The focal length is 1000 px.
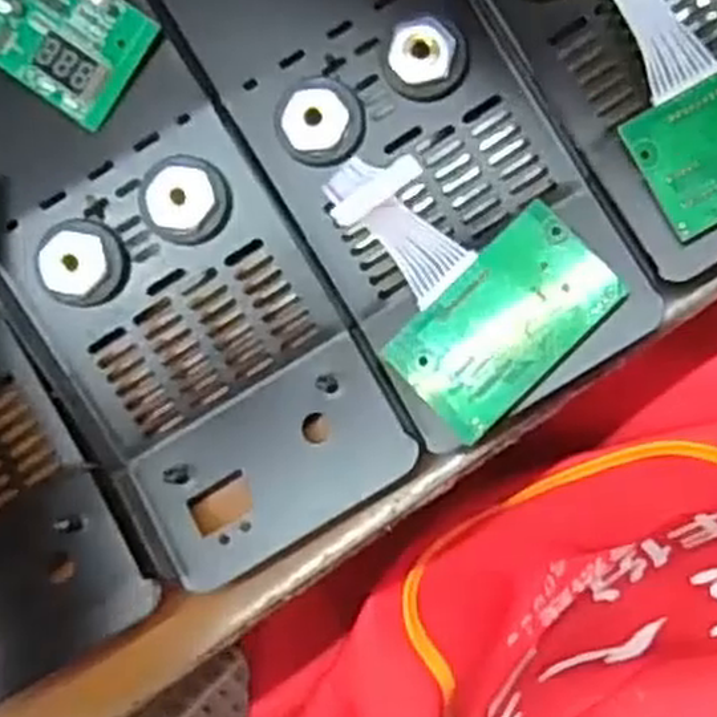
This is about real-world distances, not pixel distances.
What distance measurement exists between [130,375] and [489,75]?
0.547ft

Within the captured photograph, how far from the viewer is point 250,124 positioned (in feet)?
1.180

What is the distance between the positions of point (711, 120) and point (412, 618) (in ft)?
0.885

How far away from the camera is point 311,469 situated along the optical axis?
0.360 meters

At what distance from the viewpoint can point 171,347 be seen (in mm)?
373

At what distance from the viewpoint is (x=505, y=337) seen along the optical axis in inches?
13.11

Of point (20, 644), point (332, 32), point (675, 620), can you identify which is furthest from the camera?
point (20, 644)

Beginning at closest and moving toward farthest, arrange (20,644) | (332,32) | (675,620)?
(675,620) → (332,32) → (20,644)

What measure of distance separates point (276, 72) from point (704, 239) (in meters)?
0.161

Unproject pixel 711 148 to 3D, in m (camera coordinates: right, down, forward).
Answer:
(0.117, -0.070, 0.317)

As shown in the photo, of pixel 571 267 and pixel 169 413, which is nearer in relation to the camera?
pixel 571 267

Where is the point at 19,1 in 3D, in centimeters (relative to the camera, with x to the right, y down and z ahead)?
(-11.7, -12.5, 36.7)

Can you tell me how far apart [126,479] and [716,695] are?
0.214 metres

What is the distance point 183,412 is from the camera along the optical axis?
1.226 ft

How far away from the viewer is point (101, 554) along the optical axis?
1.211ft

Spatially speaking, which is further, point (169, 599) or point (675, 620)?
point (169, 599)

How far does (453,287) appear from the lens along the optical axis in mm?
337

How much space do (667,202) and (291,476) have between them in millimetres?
161

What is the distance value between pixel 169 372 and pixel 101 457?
1.47 inches

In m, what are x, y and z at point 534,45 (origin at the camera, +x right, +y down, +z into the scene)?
(0.061, -0.110, 0.340)

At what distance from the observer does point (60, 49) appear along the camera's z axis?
0.360 meters

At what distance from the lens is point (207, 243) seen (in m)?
0.364

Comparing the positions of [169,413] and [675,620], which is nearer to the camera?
[675,620]
